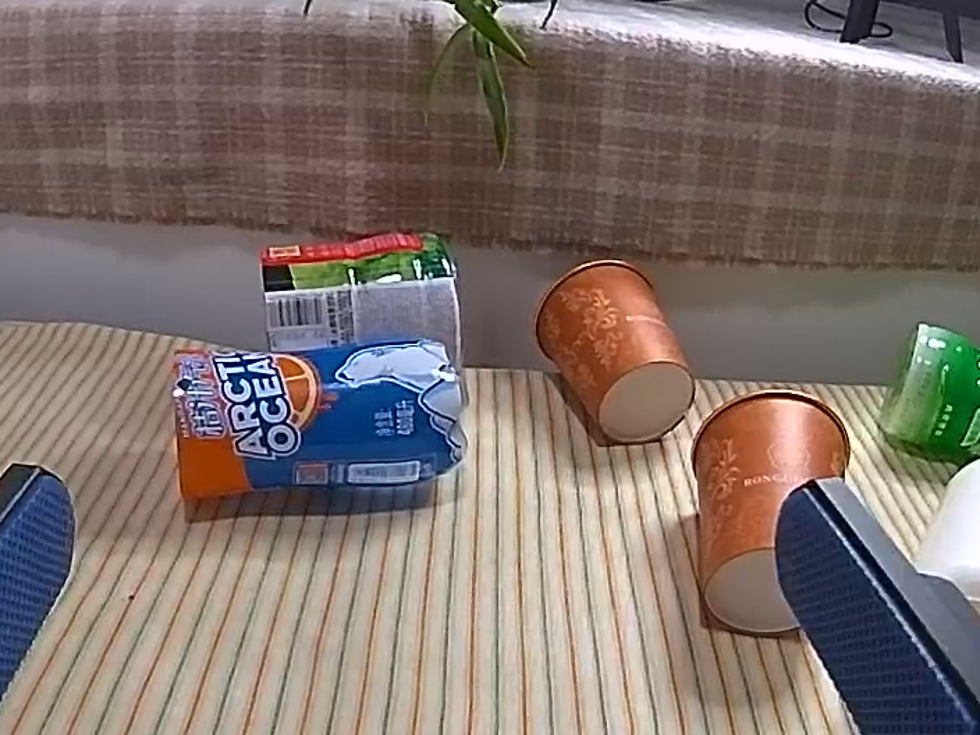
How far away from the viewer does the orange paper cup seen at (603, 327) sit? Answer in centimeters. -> 42.3 cm
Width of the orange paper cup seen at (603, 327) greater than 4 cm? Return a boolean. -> True
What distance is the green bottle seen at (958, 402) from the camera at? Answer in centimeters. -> 38.1 cm
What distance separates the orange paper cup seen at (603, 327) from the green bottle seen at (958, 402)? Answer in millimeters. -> 200 mm
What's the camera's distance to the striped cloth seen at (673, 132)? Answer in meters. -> 0.472 m
